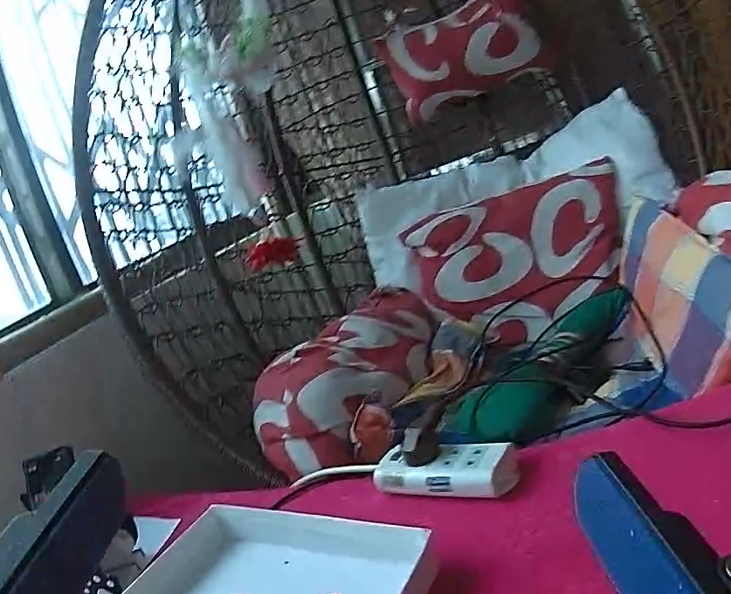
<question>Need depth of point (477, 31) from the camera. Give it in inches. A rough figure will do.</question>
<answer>I'd estimate 34 inches.</answer>
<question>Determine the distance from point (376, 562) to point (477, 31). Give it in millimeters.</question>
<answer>Roughly 848 millimeters in a straight line.</answer>
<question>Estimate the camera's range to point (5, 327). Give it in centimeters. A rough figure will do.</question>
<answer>82 centimeters from the camera.</answer>
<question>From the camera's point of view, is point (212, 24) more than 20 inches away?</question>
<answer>Yes</answer>
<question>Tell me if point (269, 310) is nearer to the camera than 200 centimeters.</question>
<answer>Yes</answer>
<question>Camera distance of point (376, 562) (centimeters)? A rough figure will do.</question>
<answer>Depth: 40 centimeters.</answer>
